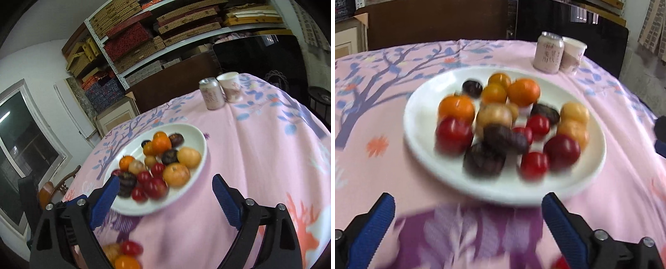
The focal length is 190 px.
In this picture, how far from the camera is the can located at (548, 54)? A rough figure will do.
41 cm
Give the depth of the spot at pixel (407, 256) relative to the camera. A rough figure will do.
12 cm
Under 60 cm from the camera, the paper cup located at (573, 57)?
yes
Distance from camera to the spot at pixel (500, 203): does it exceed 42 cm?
no
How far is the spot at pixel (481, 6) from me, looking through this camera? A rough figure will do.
94 cm
